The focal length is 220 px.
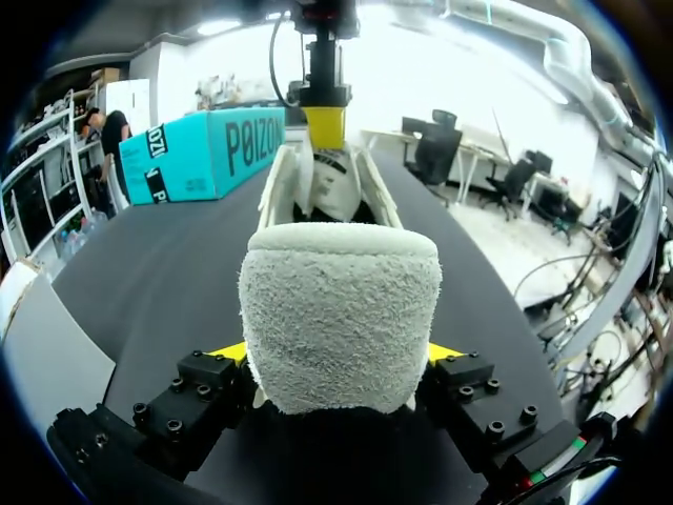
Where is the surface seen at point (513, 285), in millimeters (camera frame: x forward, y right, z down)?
(1321, 1358, 208)

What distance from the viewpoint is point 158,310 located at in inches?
5.75

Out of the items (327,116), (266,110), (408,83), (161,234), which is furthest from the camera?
(408,83)

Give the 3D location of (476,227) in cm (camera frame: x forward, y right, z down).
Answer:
(202.1, 147.2, -33.0)

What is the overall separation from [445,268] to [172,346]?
0.872 feet

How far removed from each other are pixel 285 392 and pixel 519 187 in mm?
3205

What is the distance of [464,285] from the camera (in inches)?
7.91

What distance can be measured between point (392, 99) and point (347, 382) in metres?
3.260

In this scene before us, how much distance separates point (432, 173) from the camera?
2008mm

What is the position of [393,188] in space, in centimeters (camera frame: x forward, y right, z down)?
(42.1, 11.1, -14.0)

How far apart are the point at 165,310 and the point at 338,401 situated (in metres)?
0.174

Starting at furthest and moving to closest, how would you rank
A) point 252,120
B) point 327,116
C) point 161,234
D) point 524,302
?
point 524,302, point 252,120, point 161,234, point 327,116

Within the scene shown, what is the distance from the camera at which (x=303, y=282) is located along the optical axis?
5.6cm

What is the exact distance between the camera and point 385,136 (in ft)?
8.025

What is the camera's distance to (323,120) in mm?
119

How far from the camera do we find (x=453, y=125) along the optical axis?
64.48 inches

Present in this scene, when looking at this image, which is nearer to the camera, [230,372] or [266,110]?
[230,372]

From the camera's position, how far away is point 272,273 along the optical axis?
0.056 metres

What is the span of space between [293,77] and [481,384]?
309.9cm

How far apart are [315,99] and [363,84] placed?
3.104 m

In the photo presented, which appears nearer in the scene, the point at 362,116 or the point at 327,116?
the point at 327,116

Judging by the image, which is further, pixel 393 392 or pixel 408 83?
pixel 408 83

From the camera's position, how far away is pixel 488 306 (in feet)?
0.584
